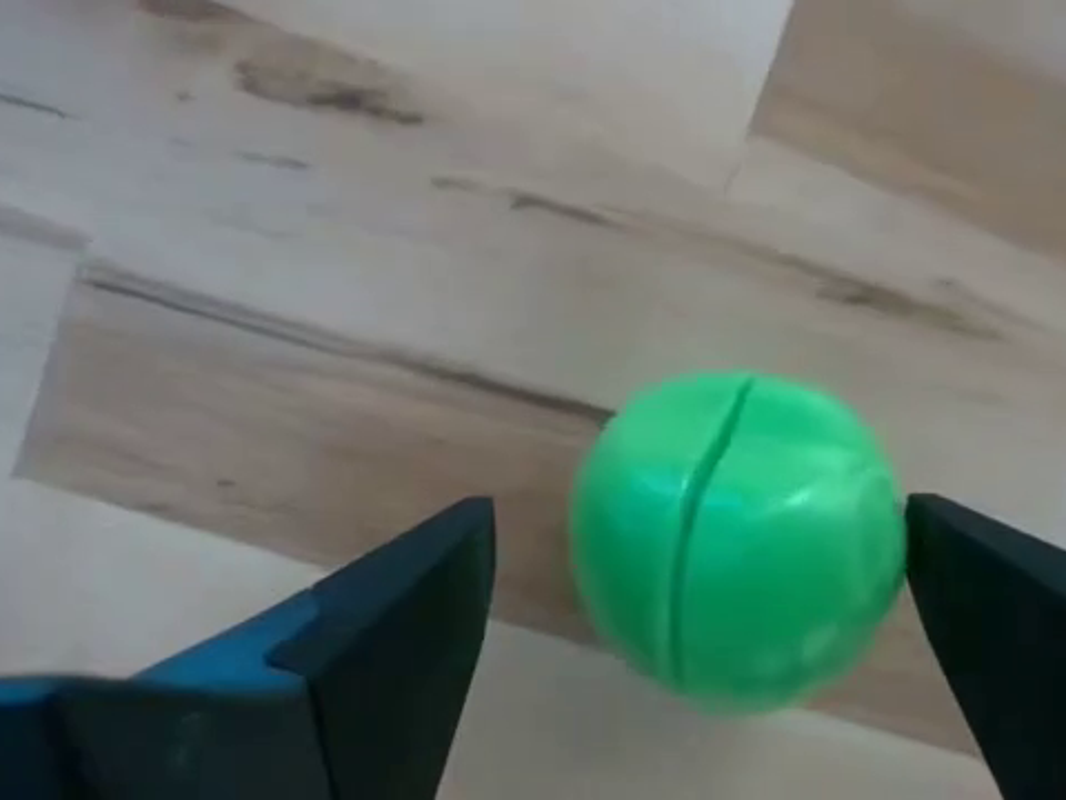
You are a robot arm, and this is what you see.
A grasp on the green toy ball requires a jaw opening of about 4.7 centimetres.
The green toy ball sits 9.5 centimetres from the camera.
